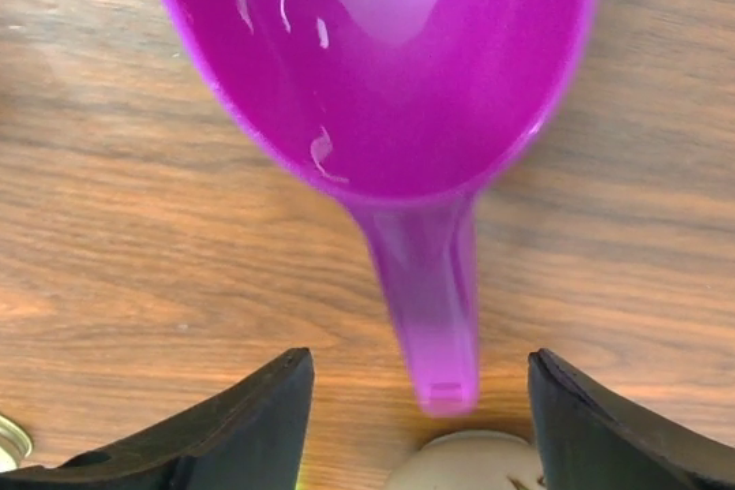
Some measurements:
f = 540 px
Q1. how far ahead along the gripper direction is the gold lid near (4, 444)
(in cm) Tell me briefly.
A1. 2.5 cm.

Q2. Is the shiny purple plastic scoop near (394, 81) less than 10 cm from the gripper's fingertips? Yes or no?
A2. yes

Q3. Is it a move to the right to line the TCP up with the gold lid near (4, 444)? Yes or no?
A3. no

